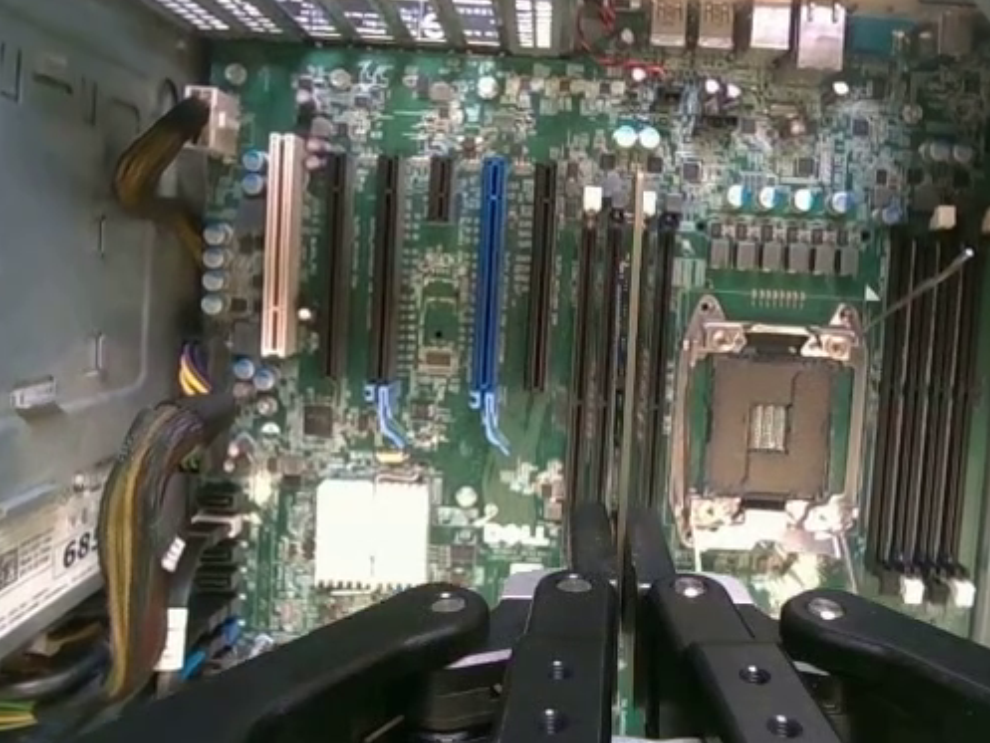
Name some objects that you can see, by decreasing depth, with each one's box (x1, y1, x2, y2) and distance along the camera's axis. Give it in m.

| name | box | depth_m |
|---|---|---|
| black RAM slot | [868, 231, 914, 570] | 0.316 |
| black RAM slot | [566, 215, 598, 506] | 0.313 |
| black RAM slot | [940, 255, 984, 574] | 0.312 |
| black RAM slot | [637, 213, 679, 508] | 0.312 |
| black RAM slot | [918, 237, 960, 574] | 0.312 |
| black RAM slot | [896, 243, 936, 568] | 0.311 |
| black RAM slot | [590, 209, 627, 498] | 0.311 |
| black RAM slot | [524, 163, 558, 390] | 0.308 |
| black RAM slot | [319, 153, 355, 378] | 0.305 |
| blue expansion slot | [470, 157, 510, 454] | 0.305 |
| black RAM slot | [426, 155, 454, 223] | 0.303 |
| black RAM slot | [371, 155, 402, 384] | 0.302 |
| multicolored cable bundle | [177, 343, 213, 396] | 0.279 |
| multicolored cable bundle | [114, 98, 209, 257] | 0.242 |
| multicolored cable bundle | [100, 402, 205, 703] | 0.233 |

